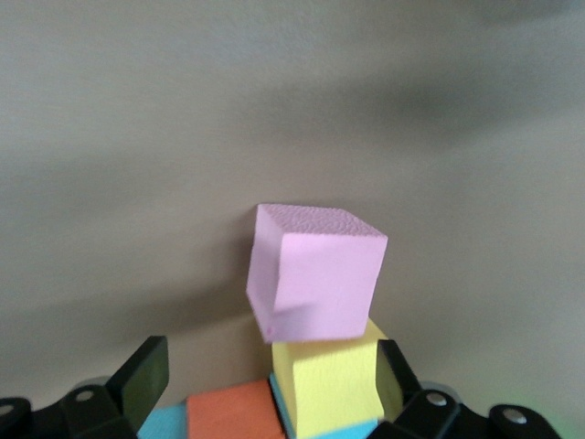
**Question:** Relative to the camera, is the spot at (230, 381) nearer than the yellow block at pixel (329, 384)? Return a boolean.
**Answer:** false

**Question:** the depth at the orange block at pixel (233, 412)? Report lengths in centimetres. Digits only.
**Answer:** 24.7

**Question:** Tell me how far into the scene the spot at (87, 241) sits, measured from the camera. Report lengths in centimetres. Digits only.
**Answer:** 20.4

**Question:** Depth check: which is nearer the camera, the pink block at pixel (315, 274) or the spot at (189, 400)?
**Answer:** pink block at pixel (315, 274)

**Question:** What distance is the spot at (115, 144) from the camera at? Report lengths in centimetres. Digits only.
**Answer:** 19.3

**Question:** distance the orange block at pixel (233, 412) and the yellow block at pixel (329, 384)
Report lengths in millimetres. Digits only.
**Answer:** 81

